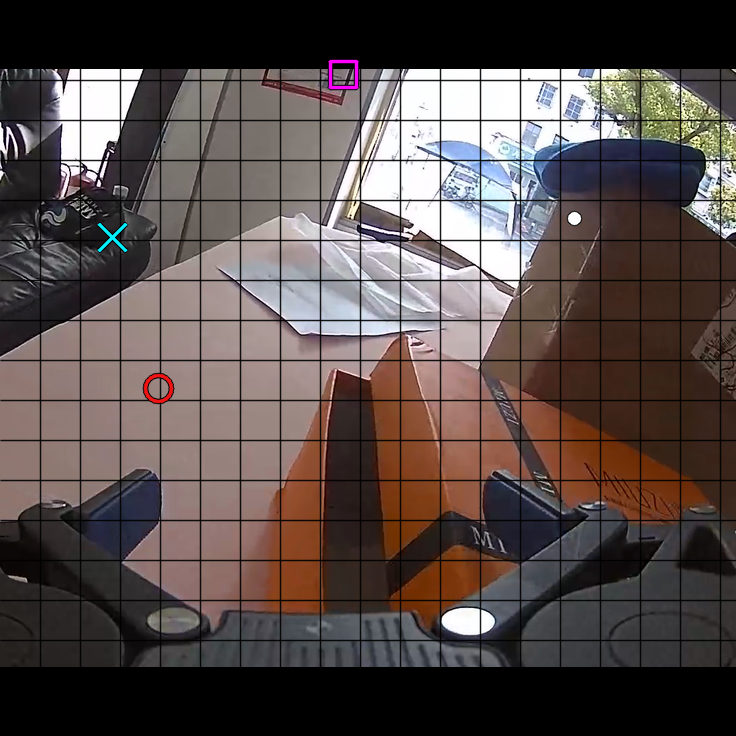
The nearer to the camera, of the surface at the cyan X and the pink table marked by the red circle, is the pink table marked by the red circle.
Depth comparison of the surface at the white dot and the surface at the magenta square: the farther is the surface at the magenta square.
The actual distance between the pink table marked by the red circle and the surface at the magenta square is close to 1.4 m.
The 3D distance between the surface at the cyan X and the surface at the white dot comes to 1.4 m.
